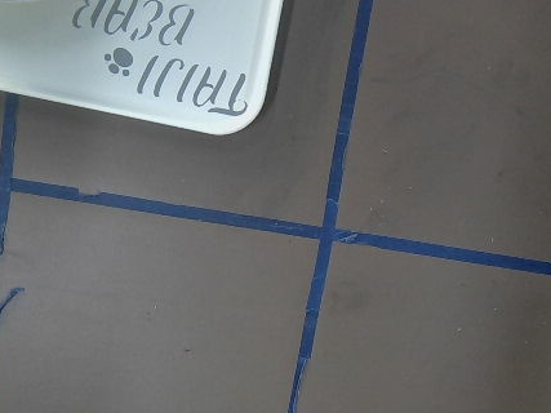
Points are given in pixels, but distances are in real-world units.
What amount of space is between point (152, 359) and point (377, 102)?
264 millimetres

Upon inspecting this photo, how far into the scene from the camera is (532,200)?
1.491 ft

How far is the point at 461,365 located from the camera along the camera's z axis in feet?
1.54

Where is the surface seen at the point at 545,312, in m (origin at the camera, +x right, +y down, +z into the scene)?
(0.216, 0.085, 0.464)

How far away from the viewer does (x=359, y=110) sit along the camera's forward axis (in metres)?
0.45

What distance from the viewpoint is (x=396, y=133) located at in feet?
1.48

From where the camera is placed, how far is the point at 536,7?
0.44 m

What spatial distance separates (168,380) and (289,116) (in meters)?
0.23

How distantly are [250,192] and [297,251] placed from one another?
5.7cm

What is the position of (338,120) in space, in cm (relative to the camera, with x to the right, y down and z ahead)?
(4.8, -6.4, 45.1)

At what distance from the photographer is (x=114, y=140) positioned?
1.488 ft

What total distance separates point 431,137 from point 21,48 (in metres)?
0.31

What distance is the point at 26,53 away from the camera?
0.45 metres

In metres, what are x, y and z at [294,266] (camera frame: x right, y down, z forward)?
(0.015, 0.047, 0.463)

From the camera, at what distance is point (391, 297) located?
46.4 centimetres

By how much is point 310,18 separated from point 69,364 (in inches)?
12.68

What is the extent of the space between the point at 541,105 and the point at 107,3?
12.92 inches

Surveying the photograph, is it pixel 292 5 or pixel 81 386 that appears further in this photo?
pixel 81 386

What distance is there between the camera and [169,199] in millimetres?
458
